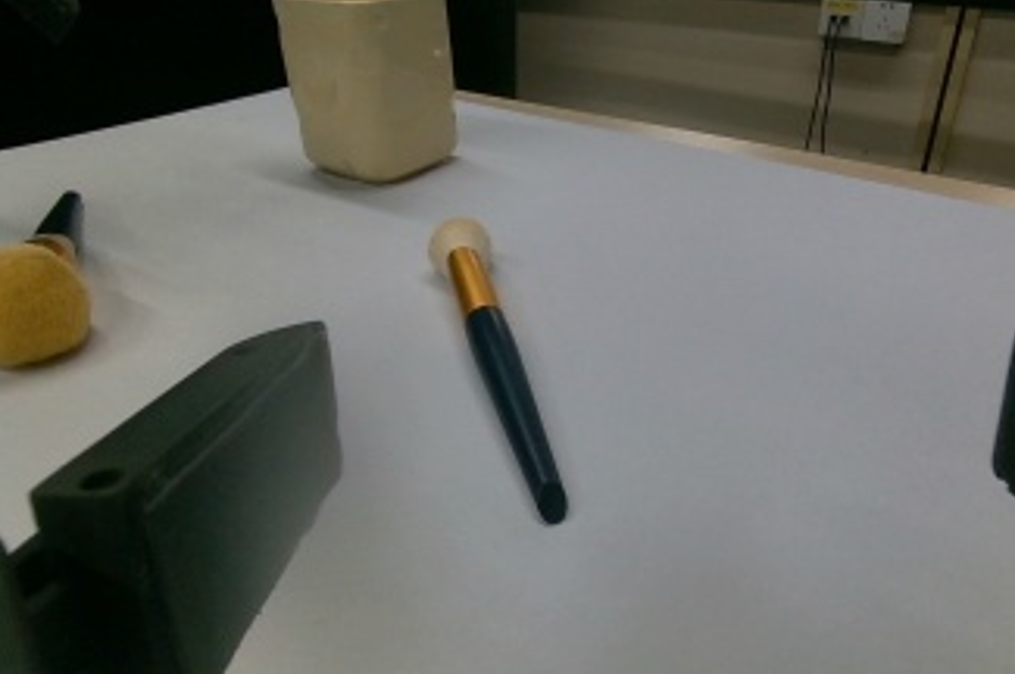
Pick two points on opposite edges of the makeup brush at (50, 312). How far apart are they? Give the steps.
True size ≈ 4.5 cm
Edges: (5, 246), (76, 349)
Apparent size = sqrt((76 - 5)^2 + (349 - 246)^2) = 125 px
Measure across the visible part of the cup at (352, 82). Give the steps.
True size ≈ 9.7 cm
Edges: (291, 89), (452, 72)
Apparent size = sqrt((452 - 291)^2 + (89 - 72)^2) = 162 px
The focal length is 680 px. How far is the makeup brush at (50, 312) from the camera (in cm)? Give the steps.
Depth = focal length * true size / apparent size = 680 * 4.5 / 125 = 24.5 cm
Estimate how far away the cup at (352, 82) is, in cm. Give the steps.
Depth = focal length * true size / apparent size = 680 * 9.7 / 162 = 40.7 cm
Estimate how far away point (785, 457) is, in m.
0.217
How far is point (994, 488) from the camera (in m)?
0.204
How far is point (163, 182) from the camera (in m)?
0.430
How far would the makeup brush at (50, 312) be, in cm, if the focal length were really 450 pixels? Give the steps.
Depth = focal length * true size / apparent size = 450 * 4.5 / 125 = 16.2 cm
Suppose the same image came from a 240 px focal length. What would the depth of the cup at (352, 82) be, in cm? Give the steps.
Depth = focal length * true size / apparent size = 240 * 9.7 / 162 = 14.4 cm
